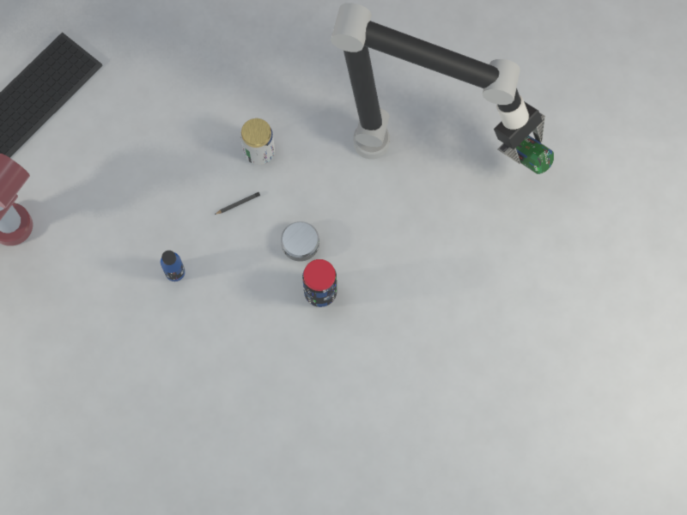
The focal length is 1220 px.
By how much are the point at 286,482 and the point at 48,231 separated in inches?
30.67

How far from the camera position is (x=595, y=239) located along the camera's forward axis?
2.73 meters

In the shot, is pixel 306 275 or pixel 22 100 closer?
pixel 306 275

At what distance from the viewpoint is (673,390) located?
2625 millimetres

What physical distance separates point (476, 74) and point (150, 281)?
0.85 m

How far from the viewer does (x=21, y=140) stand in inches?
110.01

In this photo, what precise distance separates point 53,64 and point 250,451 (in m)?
1.02

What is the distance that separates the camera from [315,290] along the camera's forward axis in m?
2.58

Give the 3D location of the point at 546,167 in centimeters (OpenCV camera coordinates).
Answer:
(43.7, -19.3, 262.9)

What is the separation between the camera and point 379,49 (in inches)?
92.09

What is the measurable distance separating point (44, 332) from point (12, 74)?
0.64 meters

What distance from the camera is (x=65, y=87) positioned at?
111.53 inches

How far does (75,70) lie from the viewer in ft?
9.34

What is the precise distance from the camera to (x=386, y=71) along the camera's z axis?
286.6 cm

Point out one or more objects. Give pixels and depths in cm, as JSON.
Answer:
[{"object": "pencil", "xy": [238, 202], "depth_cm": 275.1}]

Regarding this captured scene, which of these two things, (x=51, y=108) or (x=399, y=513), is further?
(x=51, y=108)

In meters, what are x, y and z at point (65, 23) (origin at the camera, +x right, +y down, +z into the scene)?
(-0.660, -0.556, 2.905)
